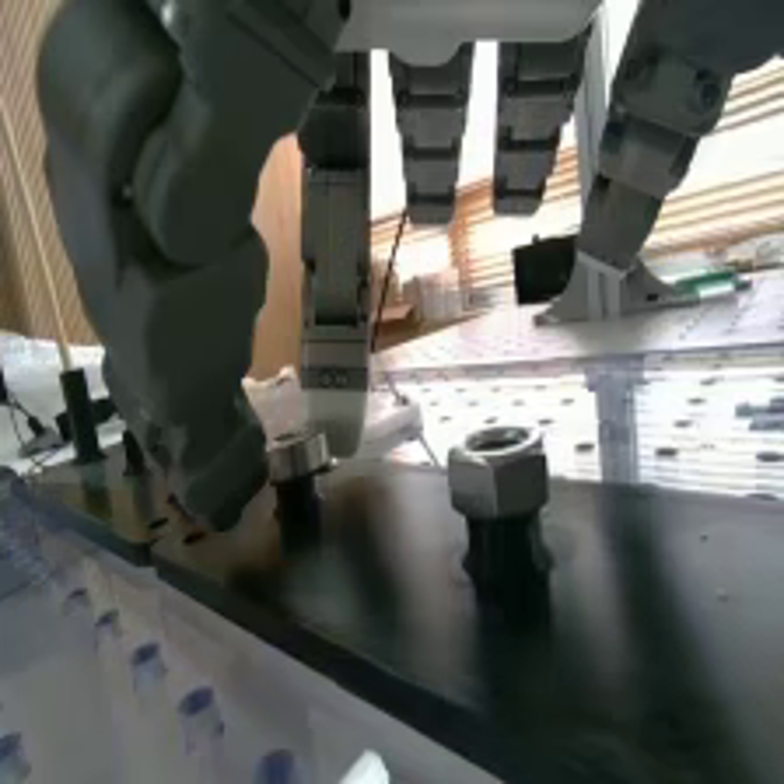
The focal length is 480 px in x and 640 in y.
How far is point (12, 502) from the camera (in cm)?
24.9
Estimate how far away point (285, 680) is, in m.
0.09
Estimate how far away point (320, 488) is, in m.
0.15
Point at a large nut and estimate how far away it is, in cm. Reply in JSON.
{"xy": [498, 470], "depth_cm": 8.5}
